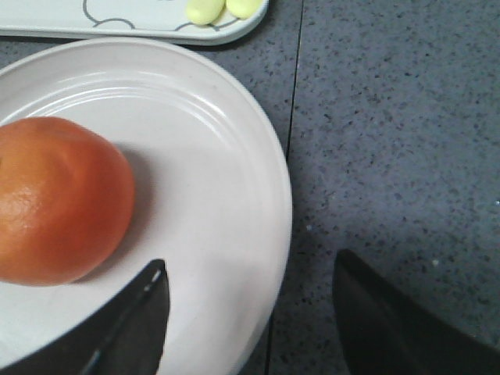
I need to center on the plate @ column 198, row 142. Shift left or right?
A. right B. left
B.
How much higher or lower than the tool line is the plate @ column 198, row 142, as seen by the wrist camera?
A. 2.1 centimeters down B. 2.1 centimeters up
B.
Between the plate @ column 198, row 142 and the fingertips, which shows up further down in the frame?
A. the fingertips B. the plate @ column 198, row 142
A.
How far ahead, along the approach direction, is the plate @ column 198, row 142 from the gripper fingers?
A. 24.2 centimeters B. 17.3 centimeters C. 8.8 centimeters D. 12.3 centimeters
C.
